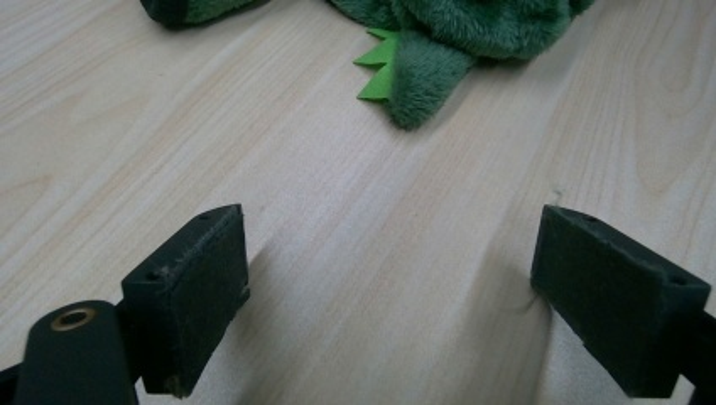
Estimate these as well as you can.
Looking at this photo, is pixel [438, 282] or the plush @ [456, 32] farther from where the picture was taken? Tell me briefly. The plush @ [456, 32] is more distant.
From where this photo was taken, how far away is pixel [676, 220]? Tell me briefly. Pixel [676, 220] sits about 4.4 in away.
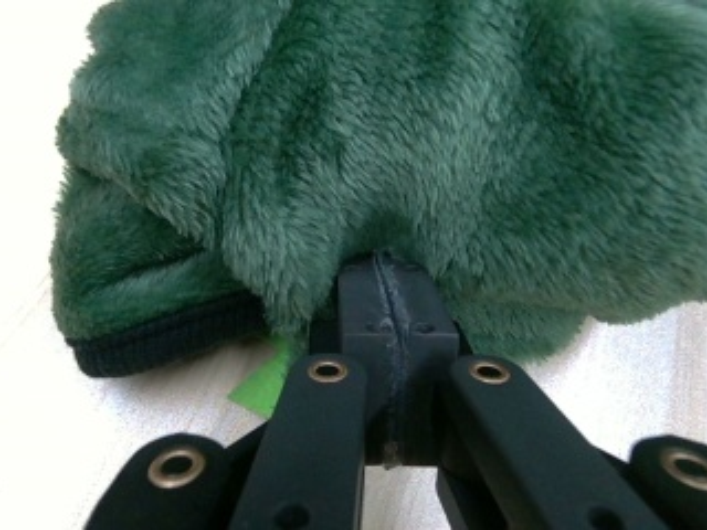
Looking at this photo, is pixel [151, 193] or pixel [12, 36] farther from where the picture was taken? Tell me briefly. Pixel [12, 36] is more distant.
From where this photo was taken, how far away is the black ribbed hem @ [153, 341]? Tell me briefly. The black ribbed hem @ [153, 341] sits about 4.1 in away.
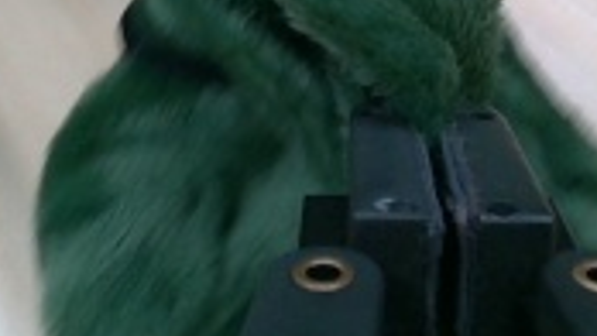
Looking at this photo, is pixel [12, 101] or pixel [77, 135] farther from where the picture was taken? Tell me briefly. Pixel [12, 101] is more distant.
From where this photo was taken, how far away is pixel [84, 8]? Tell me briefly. Pixel [84, 8] sits about 10.7 in away.
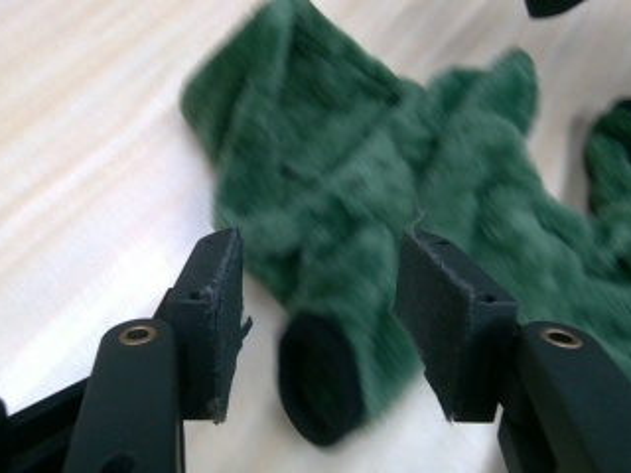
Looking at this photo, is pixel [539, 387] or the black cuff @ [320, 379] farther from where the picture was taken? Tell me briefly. The black cuff @ [320, 379] is more distant.
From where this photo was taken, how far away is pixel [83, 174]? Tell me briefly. Pixel [83, 174] sits about 7.7 in away.
